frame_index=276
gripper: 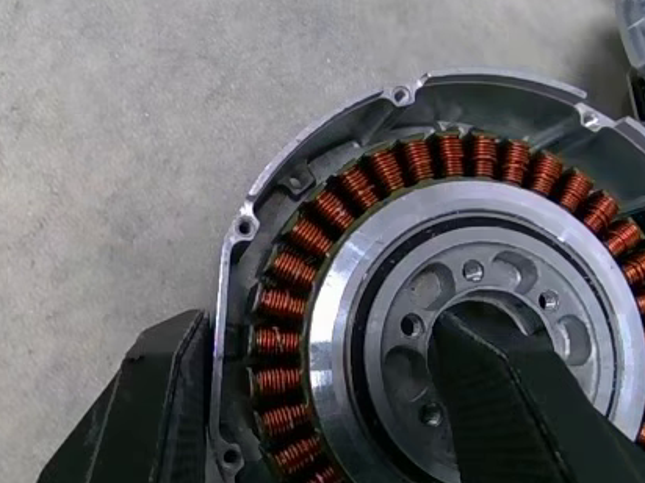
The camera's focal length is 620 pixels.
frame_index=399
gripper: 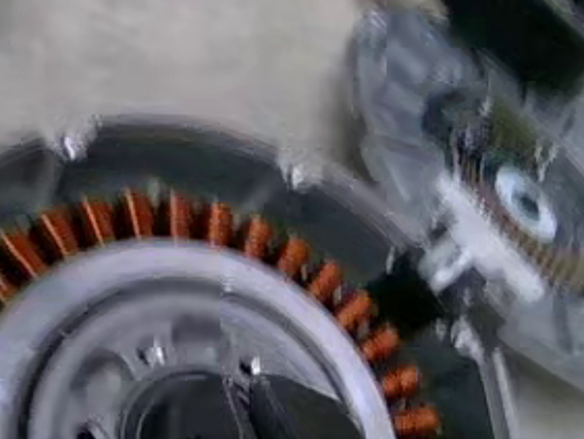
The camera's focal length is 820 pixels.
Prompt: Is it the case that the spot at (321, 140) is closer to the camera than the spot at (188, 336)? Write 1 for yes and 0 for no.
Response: 0

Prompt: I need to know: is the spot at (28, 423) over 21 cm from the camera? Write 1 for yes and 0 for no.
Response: 0

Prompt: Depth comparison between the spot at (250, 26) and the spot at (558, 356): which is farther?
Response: I think the spot at (250, 26).

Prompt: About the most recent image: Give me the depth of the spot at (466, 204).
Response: Approximately 15.8 cm.

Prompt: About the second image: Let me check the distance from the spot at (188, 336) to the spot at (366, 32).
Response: Somewhere around 8.3 cm.

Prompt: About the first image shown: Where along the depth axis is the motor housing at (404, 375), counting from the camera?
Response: Its depth is about 10.4 cm.

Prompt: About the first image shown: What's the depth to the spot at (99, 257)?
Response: Close to 11.4 cm.

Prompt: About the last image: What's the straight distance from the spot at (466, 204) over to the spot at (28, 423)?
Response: roughly 9.2 cm

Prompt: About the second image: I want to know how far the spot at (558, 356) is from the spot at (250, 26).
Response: I'd say 9.1 cm.

